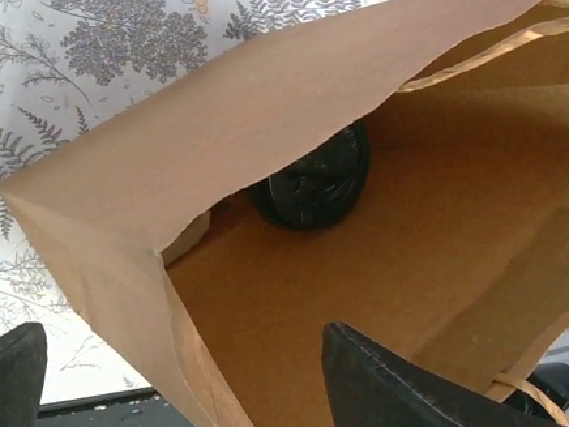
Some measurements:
[request] Tell me the distance between the camera and the spot at pixel (29, 338). Give it in metres.
[reply] roughly 0.121 metres
[request] What distance separates the spot at pixel (307, 209) from the camera (metres)?
[reply] roughly 0.379 metres
[request] distance camera the spot at pixel (307, 26)
Give it in metres.
[reply] roughly 0.399 metres
[request] Relative to the camera, is the spot at pixel (436, 263) farther off than the spot at pixel (67, 217)? Yes or no?
[reply] yes
[request] How far is the spot at pixel (29, 338) from the spot at pixel (436, 263) (metres)?
[reply] roughly 0.231 metres
[request] How far does the camera sit from the spot at pixel (92, 56) (metres)?
[reply] roughly 0.419 metres
[request] Find the distance between the spot at pixel (371, 82) and the camera. Give it in metres.
[reply] roughly 0.193 metres
[request] The spot at pixel (92, 56) from the spot at pixel (371, 82), distance (metres)?
[reply] roughly 0.297 metres
